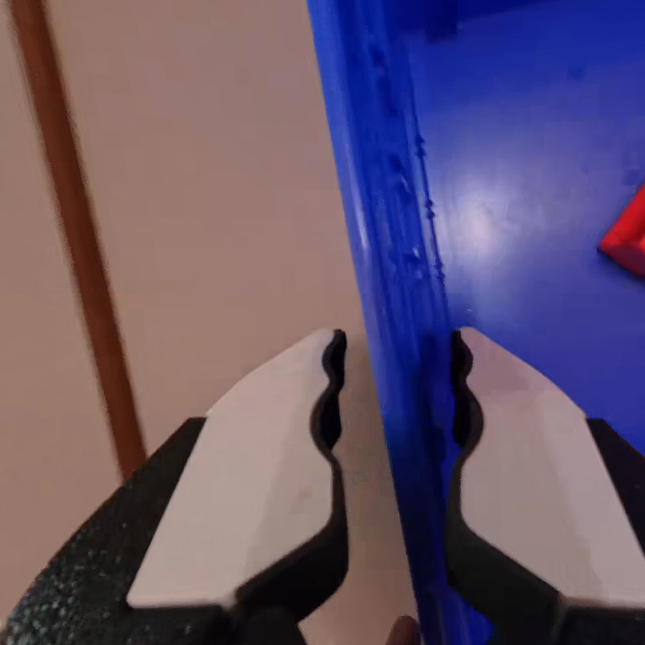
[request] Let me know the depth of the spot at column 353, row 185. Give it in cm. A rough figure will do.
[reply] 9
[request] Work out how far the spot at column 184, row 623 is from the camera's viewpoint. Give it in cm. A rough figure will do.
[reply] 6
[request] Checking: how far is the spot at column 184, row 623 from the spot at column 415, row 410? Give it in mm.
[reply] 61
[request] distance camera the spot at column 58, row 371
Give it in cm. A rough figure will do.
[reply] 23
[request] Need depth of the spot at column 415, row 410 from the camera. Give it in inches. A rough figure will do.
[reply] 4
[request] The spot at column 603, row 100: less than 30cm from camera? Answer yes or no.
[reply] Yes
